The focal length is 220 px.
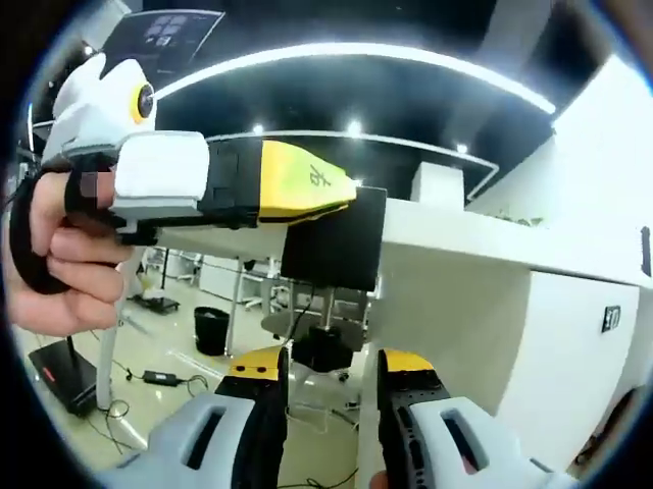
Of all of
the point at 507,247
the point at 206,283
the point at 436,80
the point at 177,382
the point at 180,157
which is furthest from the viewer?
the point at 206,283

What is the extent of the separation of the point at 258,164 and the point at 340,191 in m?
0.038

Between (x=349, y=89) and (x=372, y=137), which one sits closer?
(x=349, y=89)

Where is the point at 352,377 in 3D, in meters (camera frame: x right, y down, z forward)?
(0.105, 0.875, 1.232)

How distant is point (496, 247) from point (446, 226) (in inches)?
1.37

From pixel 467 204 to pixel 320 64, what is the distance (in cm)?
370.6

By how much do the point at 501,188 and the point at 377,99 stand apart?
2367 millimetres

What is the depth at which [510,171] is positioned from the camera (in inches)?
92.98

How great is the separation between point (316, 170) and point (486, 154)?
3860mm

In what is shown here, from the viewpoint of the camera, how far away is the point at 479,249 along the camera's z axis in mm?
99

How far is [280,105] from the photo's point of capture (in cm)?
265.2

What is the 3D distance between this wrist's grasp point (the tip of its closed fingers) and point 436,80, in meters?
2.835

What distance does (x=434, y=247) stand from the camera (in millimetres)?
103

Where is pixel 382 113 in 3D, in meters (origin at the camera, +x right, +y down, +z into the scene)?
(0.640, -1.861, 2.582)

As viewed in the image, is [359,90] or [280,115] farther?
[280,115]

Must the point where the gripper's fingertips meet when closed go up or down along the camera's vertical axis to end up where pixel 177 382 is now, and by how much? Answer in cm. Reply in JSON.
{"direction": "down", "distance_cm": 59.8}

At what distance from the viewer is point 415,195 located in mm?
3248

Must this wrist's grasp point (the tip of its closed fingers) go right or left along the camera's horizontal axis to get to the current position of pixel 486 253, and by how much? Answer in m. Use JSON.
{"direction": "right", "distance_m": 0.071}

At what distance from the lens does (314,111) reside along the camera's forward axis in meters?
2.735

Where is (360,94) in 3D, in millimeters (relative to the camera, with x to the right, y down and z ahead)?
(313, -1974, 2296)

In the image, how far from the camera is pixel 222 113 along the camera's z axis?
276.1 cm

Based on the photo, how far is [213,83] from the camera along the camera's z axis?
6.776 ft

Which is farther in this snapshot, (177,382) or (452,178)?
(452,178)

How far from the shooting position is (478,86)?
158.4cm

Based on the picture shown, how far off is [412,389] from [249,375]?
66mm

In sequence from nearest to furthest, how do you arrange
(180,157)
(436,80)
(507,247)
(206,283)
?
(180,157)
(507,247)
(436,80)
(206,283)

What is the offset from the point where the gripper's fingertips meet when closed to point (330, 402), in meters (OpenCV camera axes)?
(-0.045, 0.758, 0.767)
